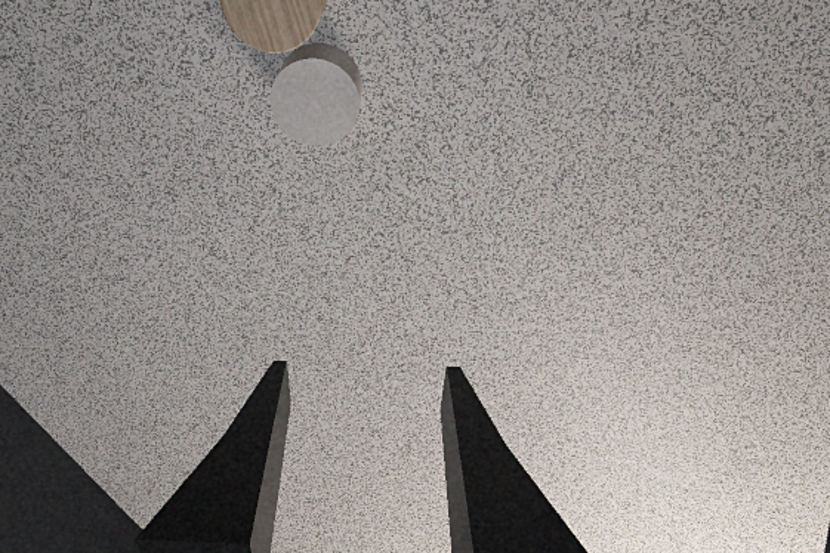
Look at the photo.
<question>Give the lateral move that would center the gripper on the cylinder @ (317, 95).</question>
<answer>2.5 cm to the left</answer>
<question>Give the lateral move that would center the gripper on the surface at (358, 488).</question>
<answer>0.6 cm to the left</answer>
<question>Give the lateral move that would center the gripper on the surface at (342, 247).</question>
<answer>1.7 cm to the left</answer>
